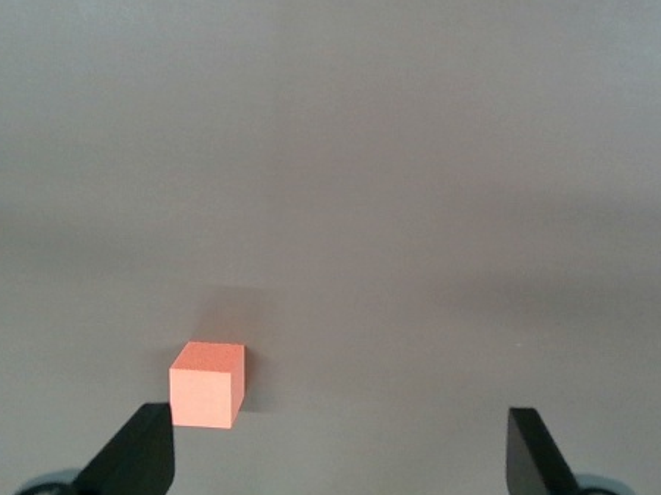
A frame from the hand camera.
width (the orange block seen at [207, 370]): 0.077 meters
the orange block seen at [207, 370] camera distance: 0.553 meters
